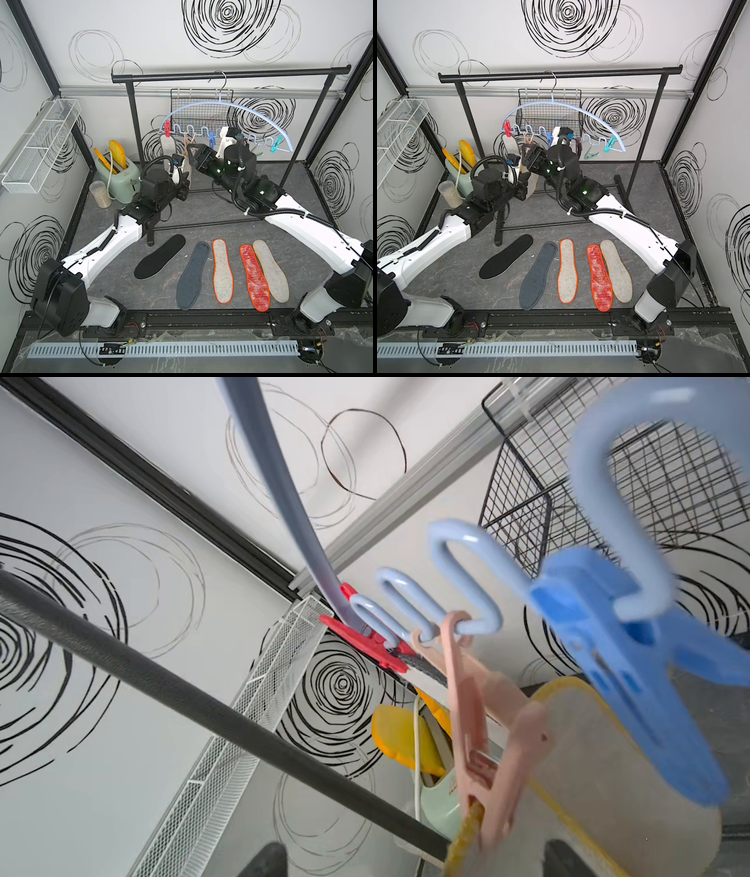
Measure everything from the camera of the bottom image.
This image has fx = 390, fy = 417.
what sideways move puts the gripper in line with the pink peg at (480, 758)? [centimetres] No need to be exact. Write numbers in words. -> Right two centimetres
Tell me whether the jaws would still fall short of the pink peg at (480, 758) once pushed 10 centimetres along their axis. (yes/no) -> No
